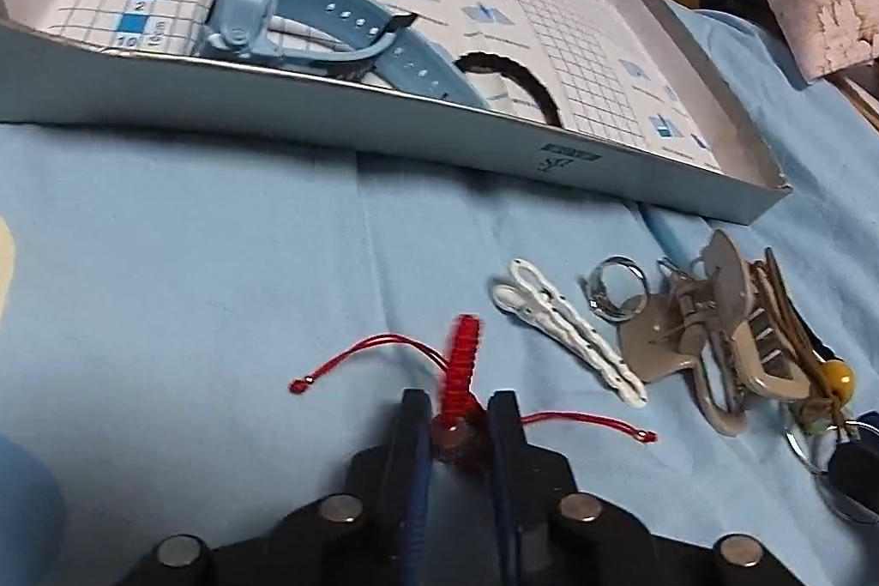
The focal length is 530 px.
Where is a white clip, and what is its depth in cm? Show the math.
Location: (530, 297)
Edges: (511, 282), (647, 393)
Size in pixels = sqrt((647 - 511)**2 + (393 - 282)**2) = 176 px
Real size ~ 5.0 cm
Depth = focal length * real size / size in pixels = 530 * 5.0 / 176 = 15.1 cm
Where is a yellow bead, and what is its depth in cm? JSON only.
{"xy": [839, 374], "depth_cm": 14.5}
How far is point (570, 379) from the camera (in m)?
0.134
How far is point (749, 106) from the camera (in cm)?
30.9
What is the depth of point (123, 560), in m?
0.065
